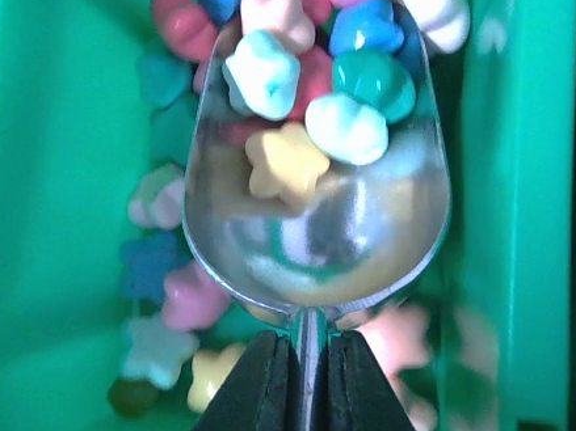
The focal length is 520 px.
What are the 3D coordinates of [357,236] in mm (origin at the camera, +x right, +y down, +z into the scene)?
(16, 5, 118)

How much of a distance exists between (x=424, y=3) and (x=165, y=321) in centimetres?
11.4

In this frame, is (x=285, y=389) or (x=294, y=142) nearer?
(x=285, y=389)

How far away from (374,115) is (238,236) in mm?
46

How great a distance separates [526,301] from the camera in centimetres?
8.8

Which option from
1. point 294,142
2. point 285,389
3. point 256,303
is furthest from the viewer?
point 294,142

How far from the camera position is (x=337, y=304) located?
9.5 centimetres

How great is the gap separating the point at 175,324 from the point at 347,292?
6.7 centimetres

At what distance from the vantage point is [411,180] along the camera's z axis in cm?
11.9

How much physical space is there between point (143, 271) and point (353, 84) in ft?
0.27

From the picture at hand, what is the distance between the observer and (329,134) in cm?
12.8

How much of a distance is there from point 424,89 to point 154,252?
9.0cm

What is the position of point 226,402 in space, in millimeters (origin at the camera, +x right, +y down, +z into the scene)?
(-8, 24, 67)

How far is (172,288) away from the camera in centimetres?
14.9

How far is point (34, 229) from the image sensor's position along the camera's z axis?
13.3 cm

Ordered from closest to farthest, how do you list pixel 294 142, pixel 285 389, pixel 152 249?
pixel 285 389 < pixel 294 142 < pixel 152 249

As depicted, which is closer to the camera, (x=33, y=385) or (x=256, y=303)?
(x=256, y=303)

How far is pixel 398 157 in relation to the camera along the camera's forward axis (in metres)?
0.12

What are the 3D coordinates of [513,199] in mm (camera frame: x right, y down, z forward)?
(40, -3, 89)

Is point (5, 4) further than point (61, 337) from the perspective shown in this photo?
No

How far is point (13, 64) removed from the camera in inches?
4.80

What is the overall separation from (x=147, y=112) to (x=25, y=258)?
0.06 metres

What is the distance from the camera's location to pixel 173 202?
156 millimetres
